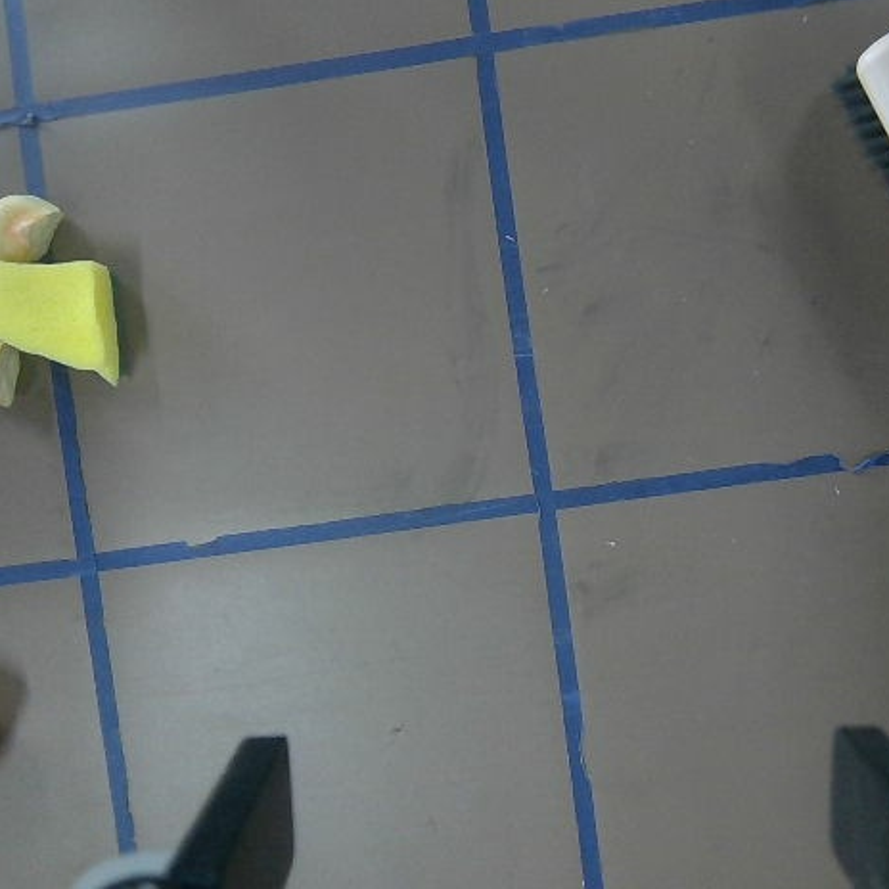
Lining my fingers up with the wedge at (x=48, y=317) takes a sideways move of 235 mm left.
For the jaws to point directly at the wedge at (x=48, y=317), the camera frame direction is up.
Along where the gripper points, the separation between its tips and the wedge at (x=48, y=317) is 294 mm.
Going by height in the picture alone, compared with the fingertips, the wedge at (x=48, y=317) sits higher.
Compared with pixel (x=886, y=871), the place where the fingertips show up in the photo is higher.
